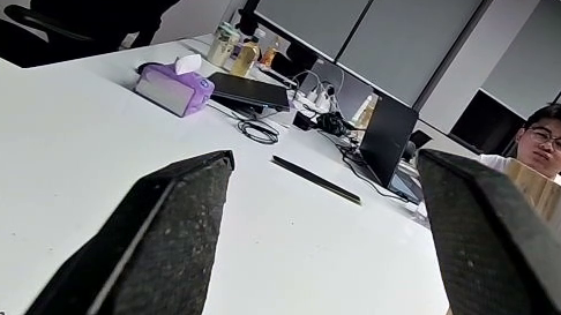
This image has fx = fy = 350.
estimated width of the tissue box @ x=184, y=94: 6.3 cm
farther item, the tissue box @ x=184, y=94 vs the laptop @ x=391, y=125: The laptop
